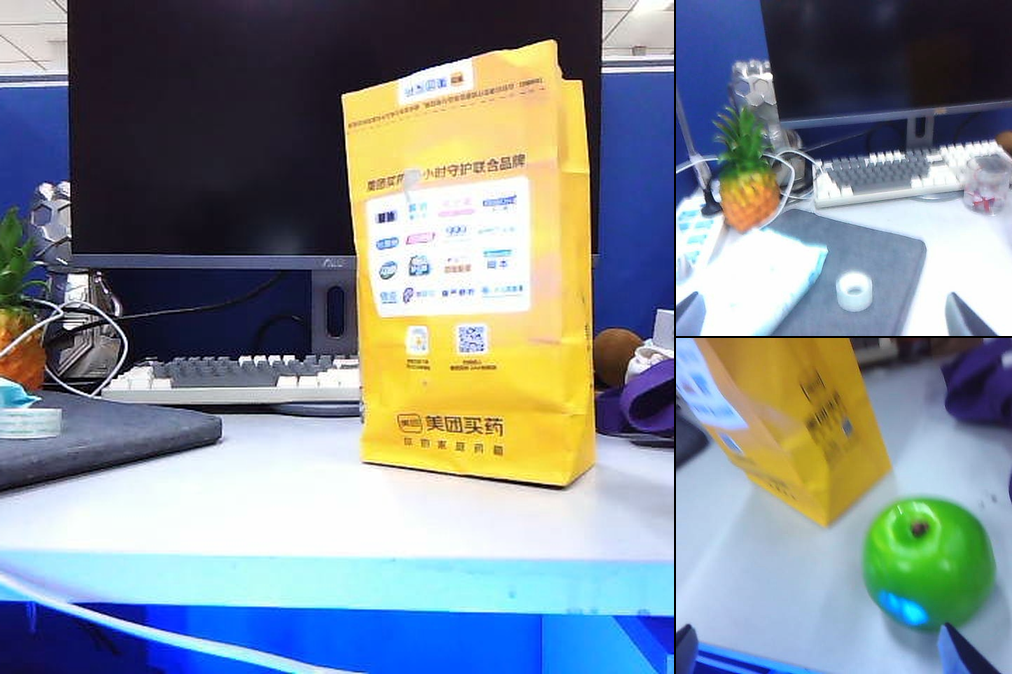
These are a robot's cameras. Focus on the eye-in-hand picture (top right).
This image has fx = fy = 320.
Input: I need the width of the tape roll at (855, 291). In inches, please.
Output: ~1.7 inches
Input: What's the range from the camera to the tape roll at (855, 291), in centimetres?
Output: ~40.1 centimetres
